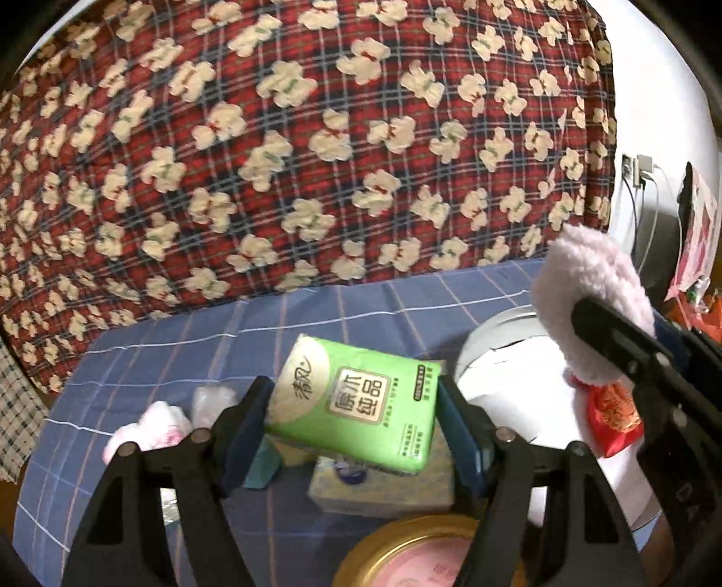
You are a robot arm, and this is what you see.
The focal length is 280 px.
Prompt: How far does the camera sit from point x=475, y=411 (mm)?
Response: ~89 mm

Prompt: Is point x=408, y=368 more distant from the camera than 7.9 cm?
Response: Yes

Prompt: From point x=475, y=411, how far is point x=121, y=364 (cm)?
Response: ~50 cm

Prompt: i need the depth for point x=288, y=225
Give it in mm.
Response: ~390 mm

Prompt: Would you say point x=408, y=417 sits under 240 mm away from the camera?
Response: Yes

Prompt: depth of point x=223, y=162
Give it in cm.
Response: ~31 cm

